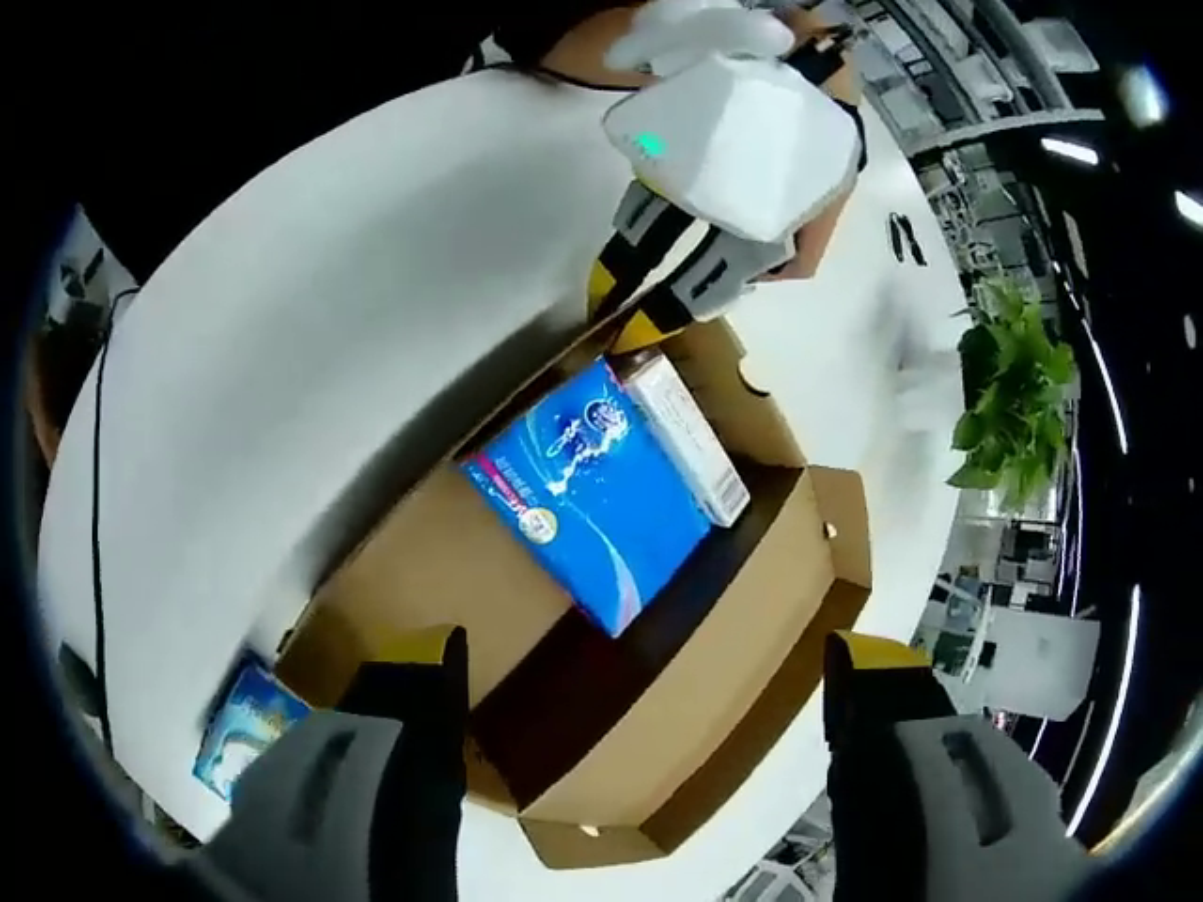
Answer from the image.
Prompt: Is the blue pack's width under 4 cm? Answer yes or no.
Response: No

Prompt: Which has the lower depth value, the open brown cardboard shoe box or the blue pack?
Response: blue pack

